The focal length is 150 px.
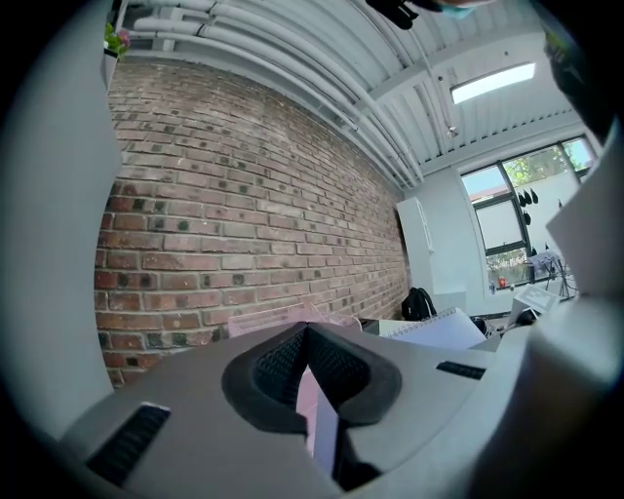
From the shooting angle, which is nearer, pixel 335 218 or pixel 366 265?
pixel 335 218

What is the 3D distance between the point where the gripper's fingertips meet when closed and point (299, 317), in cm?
52.3

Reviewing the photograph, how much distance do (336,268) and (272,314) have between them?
1.398 ft

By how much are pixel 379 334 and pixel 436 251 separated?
2111mm

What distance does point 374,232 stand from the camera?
1205 mm

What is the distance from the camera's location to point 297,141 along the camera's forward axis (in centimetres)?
81.2

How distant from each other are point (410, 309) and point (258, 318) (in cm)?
115.6

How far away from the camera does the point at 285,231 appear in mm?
630

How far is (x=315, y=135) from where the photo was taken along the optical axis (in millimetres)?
963

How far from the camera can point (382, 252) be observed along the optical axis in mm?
1229

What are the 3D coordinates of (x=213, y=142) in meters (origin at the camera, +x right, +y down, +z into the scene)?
(-0.409, -0.449, 0.473)

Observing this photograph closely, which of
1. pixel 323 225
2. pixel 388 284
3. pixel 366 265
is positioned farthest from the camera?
pixel 388 284

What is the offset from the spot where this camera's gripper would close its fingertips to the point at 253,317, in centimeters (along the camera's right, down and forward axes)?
(-20.4, 17.9, 34.8)

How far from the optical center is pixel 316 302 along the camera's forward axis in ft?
2.163

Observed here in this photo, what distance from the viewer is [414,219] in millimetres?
1529

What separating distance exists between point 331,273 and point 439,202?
257.2 centimetres

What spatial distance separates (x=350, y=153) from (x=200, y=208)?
55.68 inches

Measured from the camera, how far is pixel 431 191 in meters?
2.065

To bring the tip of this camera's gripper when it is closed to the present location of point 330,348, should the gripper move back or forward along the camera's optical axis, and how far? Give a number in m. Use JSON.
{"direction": "back", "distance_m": 0.033}

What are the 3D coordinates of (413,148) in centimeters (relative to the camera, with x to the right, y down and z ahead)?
(168.7, -164.8, 184.0)

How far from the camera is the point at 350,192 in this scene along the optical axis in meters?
1.077

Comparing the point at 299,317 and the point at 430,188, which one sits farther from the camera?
the point at 430,188

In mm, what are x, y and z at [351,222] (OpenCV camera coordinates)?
(283, -184, 990)

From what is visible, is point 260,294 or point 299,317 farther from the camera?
point 299,317

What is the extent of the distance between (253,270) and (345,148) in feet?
4.550

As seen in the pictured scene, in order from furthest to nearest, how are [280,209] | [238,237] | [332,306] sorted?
[332,306] → [280,209] → [238,237]

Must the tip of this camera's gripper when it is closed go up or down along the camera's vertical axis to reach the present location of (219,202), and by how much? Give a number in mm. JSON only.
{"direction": "up", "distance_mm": 223}
